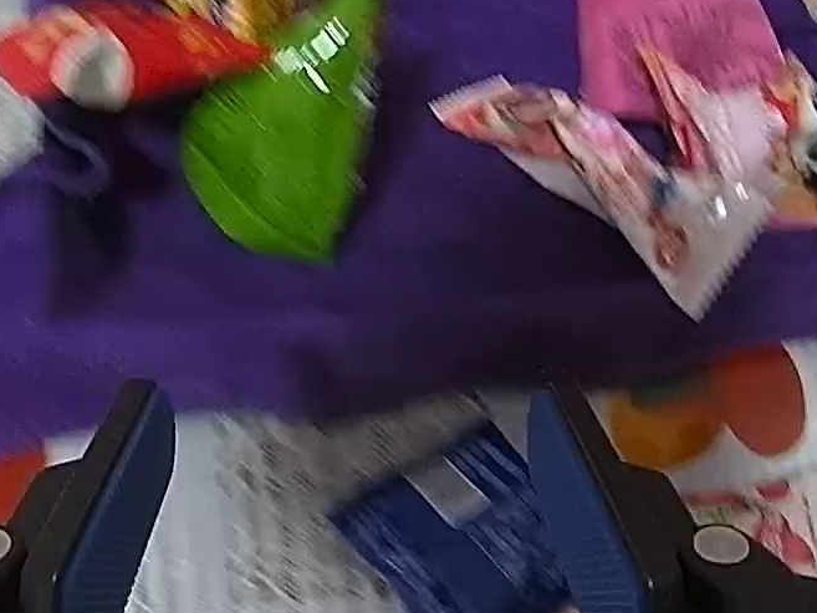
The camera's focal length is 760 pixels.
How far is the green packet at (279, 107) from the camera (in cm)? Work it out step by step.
Real size ≈ 6.8 cm
Edges: (255, 250), (295, 19)
Size in pixels = √((295 - 255)² + (250 - 19)²) = 234 px
Distance from the camera = focal length · real size / size in pixels = 760 · 6.8 / 234 = 22.1 cm
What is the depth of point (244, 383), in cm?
18.9
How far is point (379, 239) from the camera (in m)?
0.24
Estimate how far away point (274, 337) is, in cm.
18.3
